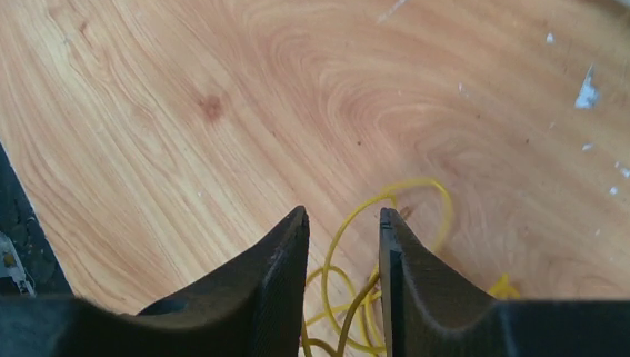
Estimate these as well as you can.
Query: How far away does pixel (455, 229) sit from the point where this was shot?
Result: The distance from the camera to pixel (455, 229) is 17.8 centimetres.
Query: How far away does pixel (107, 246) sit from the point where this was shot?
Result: The distance from the camera to pixel (107, 246) is 25.4 centimetres.
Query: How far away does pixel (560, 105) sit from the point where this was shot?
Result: The distance from the camera to pixel (560, 105) is 17.2 centimetres.
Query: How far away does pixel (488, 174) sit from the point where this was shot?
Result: The distance from the camera to pixel (488, 174) is 17.7 centimetres.
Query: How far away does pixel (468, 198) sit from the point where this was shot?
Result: The distance from the camera to pixel (468, 198) is 17.9 centimetres.
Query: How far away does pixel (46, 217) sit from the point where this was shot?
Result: The distance from the camera to pixel (46, 217) is 28.0 centimetres.
